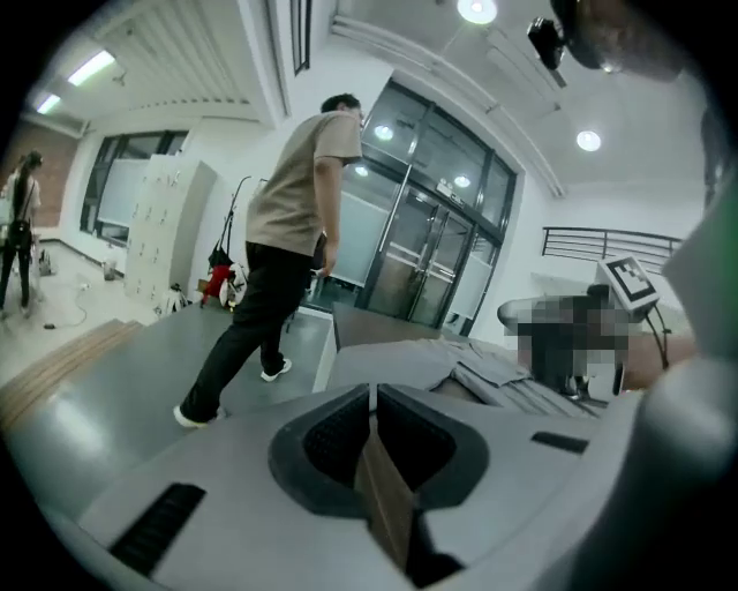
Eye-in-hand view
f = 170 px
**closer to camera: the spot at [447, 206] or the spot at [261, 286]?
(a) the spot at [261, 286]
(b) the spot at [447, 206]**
a

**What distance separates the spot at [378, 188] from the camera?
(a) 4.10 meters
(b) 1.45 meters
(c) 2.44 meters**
c

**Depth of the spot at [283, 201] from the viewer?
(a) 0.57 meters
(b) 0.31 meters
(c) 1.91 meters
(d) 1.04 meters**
a

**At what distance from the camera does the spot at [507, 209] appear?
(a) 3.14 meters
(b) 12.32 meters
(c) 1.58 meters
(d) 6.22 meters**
a

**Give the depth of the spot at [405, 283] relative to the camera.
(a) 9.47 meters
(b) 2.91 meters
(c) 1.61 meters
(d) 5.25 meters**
b

